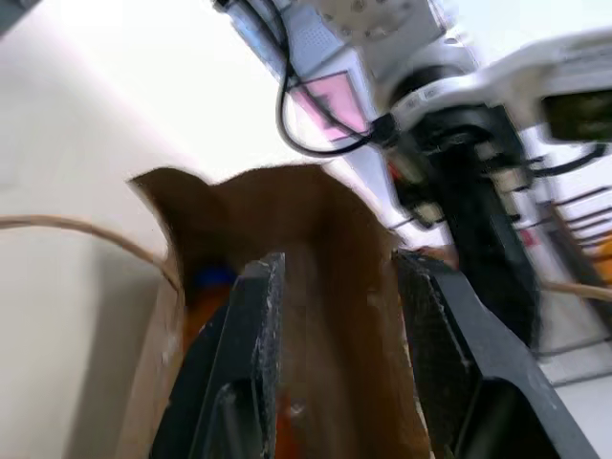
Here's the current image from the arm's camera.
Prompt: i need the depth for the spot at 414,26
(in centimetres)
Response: 19.6 cm

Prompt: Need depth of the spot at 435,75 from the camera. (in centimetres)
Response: 19.4 cm

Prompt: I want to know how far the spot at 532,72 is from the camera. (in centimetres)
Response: 15.9 cm

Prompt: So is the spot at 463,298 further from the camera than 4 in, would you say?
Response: nope

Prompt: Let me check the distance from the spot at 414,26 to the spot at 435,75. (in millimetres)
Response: 29 mm

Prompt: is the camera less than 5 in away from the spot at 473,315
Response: yep

